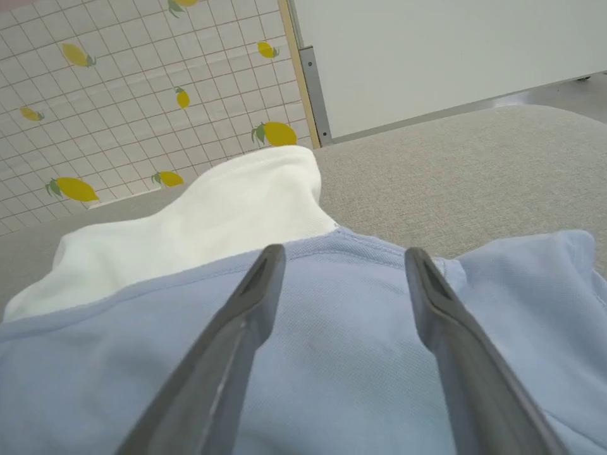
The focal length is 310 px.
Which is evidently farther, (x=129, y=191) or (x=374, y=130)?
(x=374, y=130)

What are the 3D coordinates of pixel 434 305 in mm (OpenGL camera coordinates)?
(35, -21, -80)

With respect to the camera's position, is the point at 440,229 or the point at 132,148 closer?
the point at 440,229

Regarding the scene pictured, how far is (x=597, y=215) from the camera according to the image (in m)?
0.205

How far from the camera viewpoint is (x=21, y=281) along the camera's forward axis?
31.0cm

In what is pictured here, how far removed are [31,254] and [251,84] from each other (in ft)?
2.010

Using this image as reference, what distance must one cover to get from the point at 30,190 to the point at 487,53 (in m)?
1.438

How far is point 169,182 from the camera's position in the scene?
3.092ft

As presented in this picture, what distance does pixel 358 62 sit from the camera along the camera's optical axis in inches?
37.11

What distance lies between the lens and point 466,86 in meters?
1.016

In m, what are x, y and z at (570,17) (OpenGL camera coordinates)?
(0.865, 0.687, -0.899)

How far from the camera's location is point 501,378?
0.058m

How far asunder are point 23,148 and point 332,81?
2.818 ft

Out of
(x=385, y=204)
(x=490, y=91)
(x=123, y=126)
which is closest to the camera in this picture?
(x=385, y=204)

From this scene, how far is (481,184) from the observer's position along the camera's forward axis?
256 millimetres

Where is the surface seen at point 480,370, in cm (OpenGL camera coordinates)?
(3.7, -2.9, -6.1)

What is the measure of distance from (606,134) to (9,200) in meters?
1.303

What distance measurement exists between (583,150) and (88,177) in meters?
1.073

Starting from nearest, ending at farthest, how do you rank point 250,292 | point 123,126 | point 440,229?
1. point 250,292
2. point 440,229
3. point 123,126

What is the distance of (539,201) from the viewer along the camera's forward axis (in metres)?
0.227

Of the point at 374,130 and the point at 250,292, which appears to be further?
the point at 374,130

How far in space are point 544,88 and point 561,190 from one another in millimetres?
1265

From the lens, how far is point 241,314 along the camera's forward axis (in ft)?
0.268
